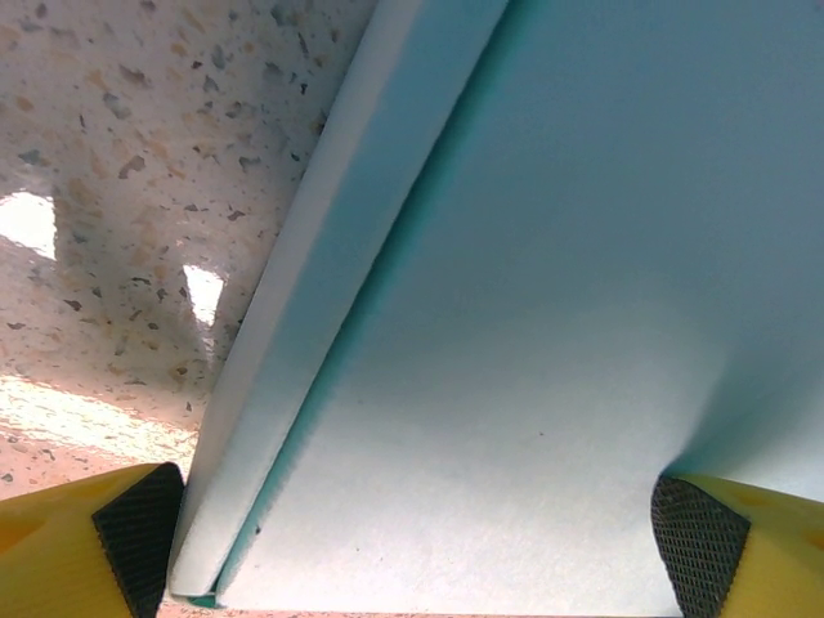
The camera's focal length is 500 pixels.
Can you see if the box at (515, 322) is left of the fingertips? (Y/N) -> N.
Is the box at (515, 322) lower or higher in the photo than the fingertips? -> Higher.
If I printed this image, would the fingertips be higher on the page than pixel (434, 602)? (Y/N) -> Y.
